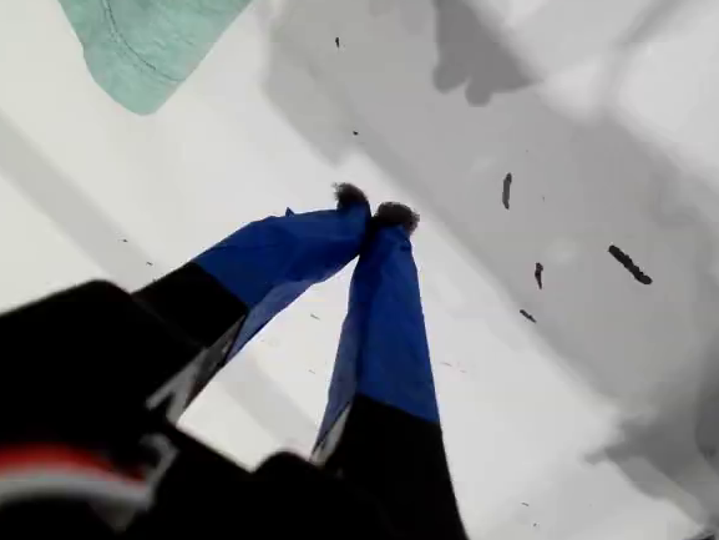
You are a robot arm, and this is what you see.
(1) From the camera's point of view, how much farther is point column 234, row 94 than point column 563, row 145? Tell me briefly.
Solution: 35 mm.
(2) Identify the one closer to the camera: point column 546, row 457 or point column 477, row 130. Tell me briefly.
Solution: Pretty sure it's point column 477, row 130.
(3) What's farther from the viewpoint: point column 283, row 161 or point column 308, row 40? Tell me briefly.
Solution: Point column 283, row 161, by depth.
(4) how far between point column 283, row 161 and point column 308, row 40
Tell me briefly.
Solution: About 45 mm apart.
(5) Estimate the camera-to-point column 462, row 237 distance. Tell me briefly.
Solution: Roughly 198 mm from the viewpoint.
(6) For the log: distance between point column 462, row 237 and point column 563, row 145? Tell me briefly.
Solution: My estimate is 45 mm.
